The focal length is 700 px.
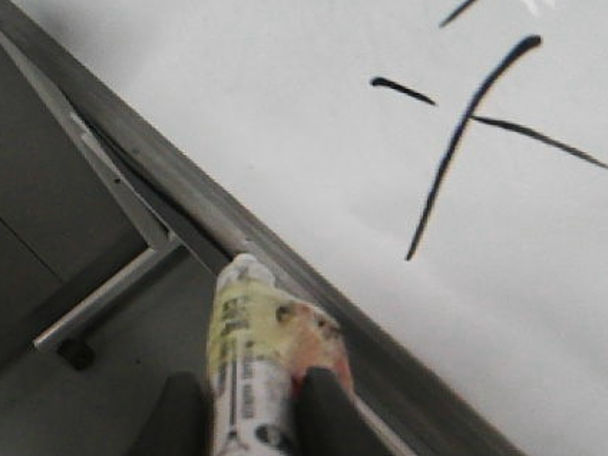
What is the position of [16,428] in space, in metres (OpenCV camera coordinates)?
(-0.561, 0.390, 1.335)

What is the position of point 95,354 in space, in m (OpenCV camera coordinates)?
(-0.416, 0.253, 1.373)

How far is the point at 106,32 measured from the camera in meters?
0.350

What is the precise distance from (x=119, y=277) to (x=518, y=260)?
1.239m

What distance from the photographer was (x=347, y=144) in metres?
0.242

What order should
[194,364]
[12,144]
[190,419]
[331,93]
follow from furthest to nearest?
[194,364], [12,144], [331,93], [190,419]

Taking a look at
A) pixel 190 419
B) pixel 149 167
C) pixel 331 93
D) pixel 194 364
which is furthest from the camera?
pixel 194 364

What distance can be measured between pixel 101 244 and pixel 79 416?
0.332 m

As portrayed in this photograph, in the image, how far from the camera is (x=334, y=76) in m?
0.243

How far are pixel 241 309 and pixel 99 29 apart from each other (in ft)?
0.891

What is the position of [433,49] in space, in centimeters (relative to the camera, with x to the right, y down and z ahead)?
(3.8, -5.3, 21.4)

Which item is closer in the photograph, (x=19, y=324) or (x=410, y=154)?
(x=410, y=154)

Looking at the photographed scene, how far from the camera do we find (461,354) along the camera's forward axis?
0.217m

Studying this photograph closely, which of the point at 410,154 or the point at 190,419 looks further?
the point at 410,154

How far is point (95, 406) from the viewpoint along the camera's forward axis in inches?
51.85

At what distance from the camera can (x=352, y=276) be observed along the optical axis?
246 millimetres

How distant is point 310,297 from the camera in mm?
259

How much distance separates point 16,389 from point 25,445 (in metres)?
0.121

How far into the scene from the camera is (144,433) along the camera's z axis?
91mm

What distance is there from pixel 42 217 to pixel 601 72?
3.772 ft

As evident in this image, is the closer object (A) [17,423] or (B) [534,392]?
(B) [534,392]

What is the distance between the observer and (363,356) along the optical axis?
0.242m

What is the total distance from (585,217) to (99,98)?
0.823 ft
